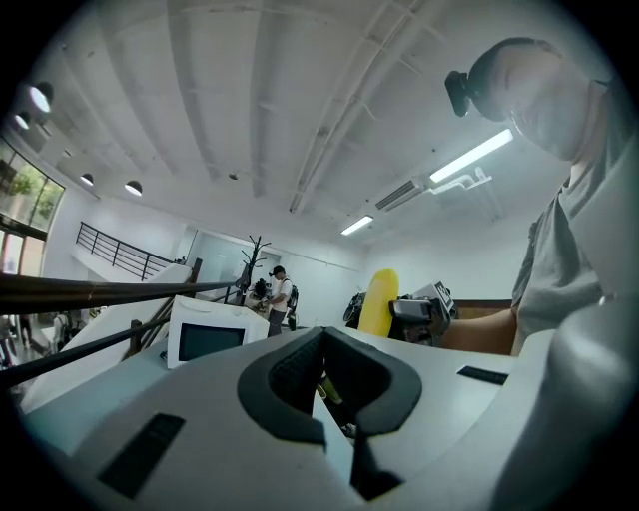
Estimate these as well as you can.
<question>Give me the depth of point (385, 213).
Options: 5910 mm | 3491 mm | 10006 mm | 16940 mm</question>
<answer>3491 mm</answer>
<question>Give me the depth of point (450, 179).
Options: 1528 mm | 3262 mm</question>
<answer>1528 mm</answer>
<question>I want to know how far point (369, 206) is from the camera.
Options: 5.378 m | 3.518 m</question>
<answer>3.518 m</answer>
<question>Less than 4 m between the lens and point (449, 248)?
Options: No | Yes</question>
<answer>Yes</answer>
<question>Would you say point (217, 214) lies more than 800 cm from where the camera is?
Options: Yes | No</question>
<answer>No</answer>
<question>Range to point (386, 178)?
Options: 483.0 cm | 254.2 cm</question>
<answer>254.2 cm</answer>
